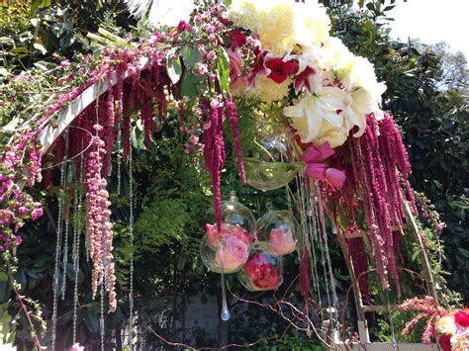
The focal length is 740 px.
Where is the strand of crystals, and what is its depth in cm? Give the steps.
Pixel: (76, 241)
Opposite edges: (74, 342), (82, 154)
Span in pixels = √((82 - 74)² + (342 - 154)²) = 188 px
Actual span ≈ 47.6 cm
Distance from the camera = focal length × actual span / span in pixels = 740 × 47.6 / 188 = 187.4 cm
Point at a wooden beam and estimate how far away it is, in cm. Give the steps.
Pixel: (79, 108)
Opposite edges: (41, 141), (145, 57)
Span in pixels = √((145 - 41)² + (141 - 57)²) = 134 px
Actual span ≈ 31.2 cm
Distance from the camera = focal length × actual span / span in pixels = 740 × 31.2 / 134 = 172.3 cm
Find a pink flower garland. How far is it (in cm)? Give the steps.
Pixel: (99, 221)
Opposite edges: (93, 127), (111, 310)
Span in pixels = √((111 - 93)² + (310 - 127)²) = 184 px
Actual span ≈ 41.0 cm
Distance from the camera = focal length × actual span / span in pixels = 740 × 41.0 / 184 = 164.9 cm
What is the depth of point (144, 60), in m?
1.794
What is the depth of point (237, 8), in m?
1.874
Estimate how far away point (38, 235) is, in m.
2.764
